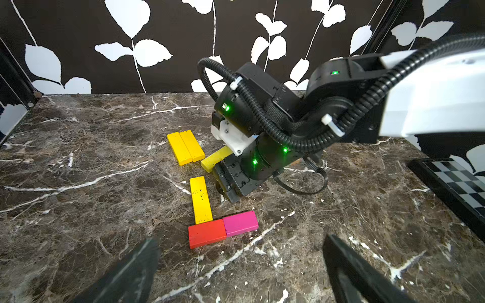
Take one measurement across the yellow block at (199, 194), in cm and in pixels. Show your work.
Actual size ~ 8.7 cm
Opposite edges: (196, 177), (204, 222)
Size in pixels = sqrt((204 - 196)**2 + (222 - 177)**2) = 46 px
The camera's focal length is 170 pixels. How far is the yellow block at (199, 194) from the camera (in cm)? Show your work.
Distance from the camera = focal length * actual size / size in pixels = 170 * 8.7 / 46 = 32.2 cm
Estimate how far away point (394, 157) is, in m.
0.520
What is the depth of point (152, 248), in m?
0.090
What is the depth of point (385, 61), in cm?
14.2
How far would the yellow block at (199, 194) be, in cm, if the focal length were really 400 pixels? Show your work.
Distance from the camera = focal length * actual size / size in pixels = 400 * 8.7 / 46 = 75.7 cm
